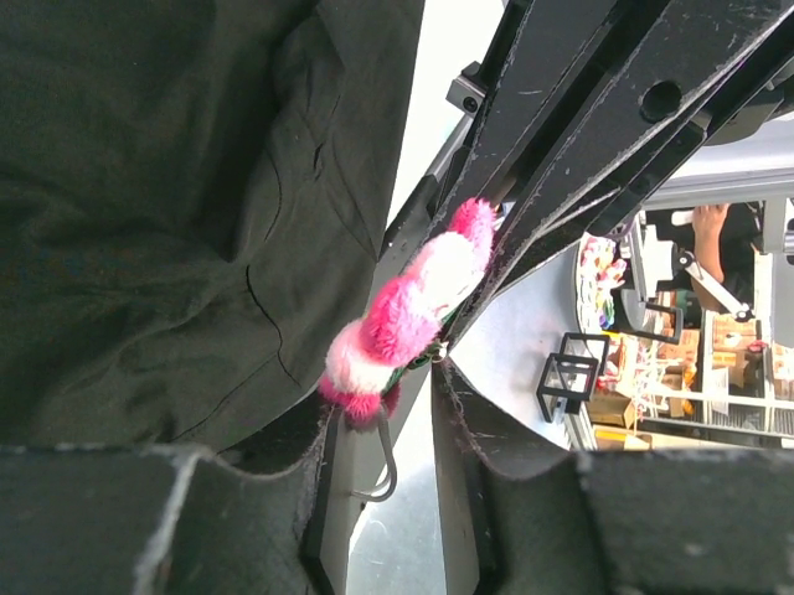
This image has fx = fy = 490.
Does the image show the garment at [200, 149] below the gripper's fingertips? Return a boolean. false
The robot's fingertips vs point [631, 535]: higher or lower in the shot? higher
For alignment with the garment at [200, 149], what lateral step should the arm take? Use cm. left 10.0 centimeters
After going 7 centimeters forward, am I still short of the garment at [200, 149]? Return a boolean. true
